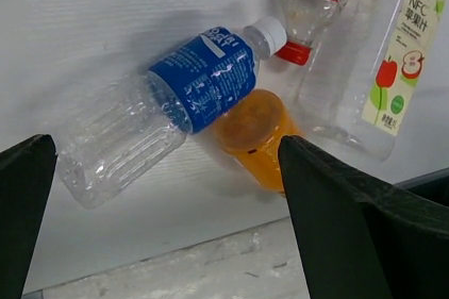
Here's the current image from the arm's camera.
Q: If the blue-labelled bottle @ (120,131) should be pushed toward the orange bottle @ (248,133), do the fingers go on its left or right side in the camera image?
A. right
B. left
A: B. left
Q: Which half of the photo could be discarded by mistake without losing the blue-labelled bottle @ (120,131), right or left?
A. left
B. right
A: B. right
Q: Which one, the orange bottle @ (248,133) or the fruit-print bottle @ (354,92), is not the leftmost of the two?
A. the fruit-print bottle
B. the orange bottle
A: A. the fruit-print bottle
